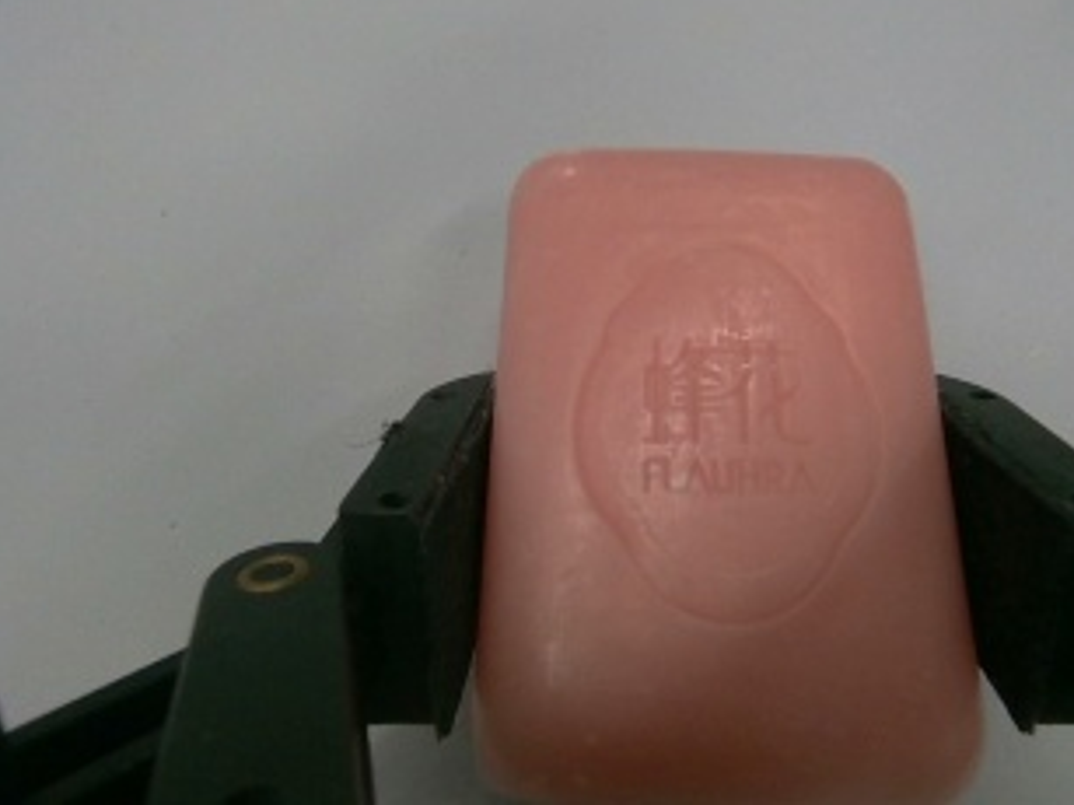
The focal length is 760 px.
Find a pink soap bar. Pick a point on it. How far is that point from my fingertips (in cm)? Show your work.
Where the fingertips would meet: pixel (687, 435), depth ≈ 11.4 cm
Pink soap bar: pixel (729, 642), depth ≈ 6.8 cm
Ahead = object depth - fingertip depth = 6.8 - 11.4 = -4.6 cm
Right of the fingertips ≈ 0.0 cm
Down from the fingertips ≈ 1.5 cm
Total distance = sqrt(ahead^2 + right^2 + down^2) = sqrt((-4.6)^2 + 0.0^2 + 1.5^2) = 4.8 cm
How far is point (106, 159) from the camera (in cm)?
12.7
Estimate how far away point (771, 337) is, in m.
0.076
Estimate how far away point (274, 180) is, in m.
0.126
